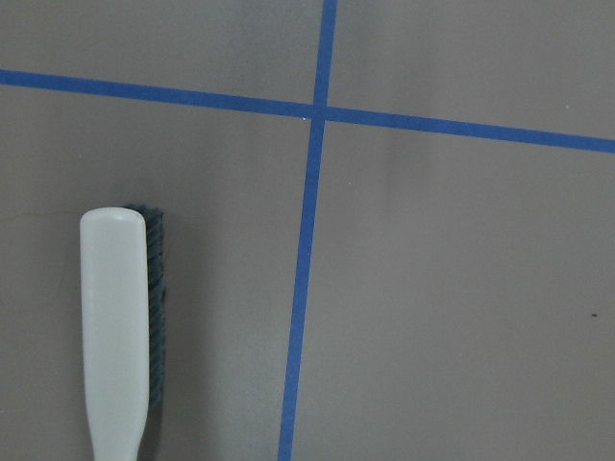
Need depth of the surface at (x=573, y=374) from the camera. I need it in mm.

~347mm

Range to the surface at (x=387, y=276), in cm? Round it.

~33cm

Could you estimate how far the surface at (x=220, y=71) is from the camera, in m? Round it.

~0.31m

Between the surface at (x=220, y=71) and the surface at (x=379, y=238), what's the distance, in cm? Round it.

~17cm

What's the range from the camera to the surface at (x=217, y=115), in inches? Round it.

~12in

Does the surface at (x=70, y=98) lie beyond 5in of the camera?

yes

